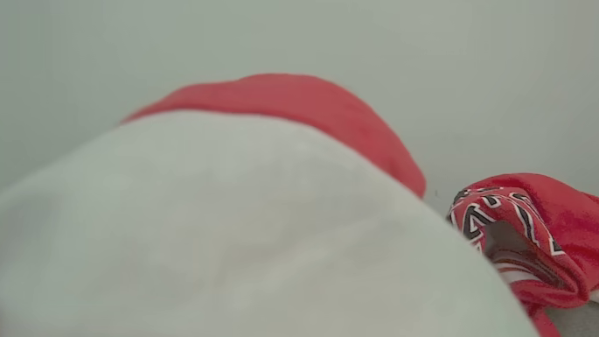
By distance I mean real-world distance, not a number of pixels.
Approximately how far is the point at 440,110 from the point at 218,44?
32.9cm

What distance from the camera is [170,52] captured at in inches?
24.36

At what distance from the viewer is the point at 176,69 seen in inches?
24.67

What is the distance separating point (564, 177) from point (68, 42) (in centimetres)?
76.2

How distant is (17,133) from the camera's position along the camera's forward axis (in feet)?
2.22

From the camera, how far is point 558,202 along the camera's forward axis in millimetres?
302

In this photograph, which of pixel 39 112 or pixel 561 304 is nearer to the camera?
pixel 561 304

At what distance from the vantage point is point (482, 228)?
27.1 cm

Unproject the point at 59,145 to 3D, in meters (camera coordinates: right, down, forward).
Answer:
(-0.359, -0.033, 0.680)

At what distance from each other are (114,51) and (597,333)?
0.64 metres

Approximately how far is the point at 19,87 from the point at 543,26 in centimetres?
74.1

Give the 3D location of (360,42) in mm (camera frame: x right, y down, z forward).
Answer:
(84, -173, 595)

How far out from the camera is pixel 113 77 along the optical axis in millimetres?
636

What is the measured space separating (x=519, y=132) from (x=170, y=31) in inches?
20.67

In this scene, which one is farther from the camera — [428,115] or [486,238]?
[428,115]

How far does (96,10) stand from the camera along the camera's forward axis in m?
0.60

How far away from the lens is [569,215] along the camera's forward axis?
0.969 feet

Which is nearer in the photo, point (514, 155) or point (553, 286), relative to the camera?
point (553, 286)

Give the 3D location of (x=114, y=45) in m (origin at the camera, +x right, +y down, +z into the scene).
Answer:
(-0.252, -0.166, 0.620)

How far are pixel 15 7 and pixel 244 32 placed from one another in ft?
0.99

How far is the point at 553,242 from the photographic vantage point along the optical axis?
247mm
